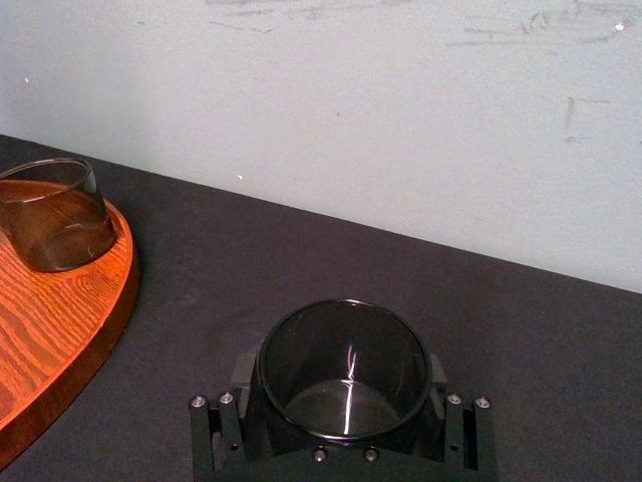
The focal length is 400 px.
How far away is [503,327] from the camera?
0.249m

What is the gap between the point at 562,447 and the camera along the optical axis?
18.6 cm

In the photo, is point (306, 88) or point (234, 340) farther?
point (306, 88)

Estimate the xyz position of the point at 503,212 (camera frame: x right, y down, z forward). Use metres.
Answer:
(0.133, -0.026, 0.292)

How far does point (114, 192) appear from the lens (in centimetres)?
40.6

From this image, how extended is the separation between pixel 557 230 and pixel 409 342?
0.585 feet

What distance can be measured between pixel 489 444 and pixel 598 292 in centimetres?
19.5

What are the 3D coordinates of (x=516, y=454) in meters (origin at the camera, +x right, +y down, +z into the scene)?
(0.090, 0.097, 0.183)

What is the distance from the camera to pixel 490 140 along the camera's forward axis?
0.270 metres

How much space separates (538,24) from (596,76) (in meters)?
0.046

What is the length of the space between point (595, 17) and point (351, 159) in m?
0.175

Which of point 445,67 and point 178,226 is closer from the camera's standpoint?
point 445,67

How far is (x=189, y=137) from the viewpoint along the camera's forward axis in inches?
15.30

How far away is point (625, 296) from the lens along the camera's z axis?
27.1 centimetres

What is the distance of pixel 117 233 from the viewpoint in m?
0.323

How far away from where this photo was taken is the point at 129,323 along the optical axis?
253 mm

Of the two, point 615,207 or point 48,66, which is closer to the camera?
point 615,207
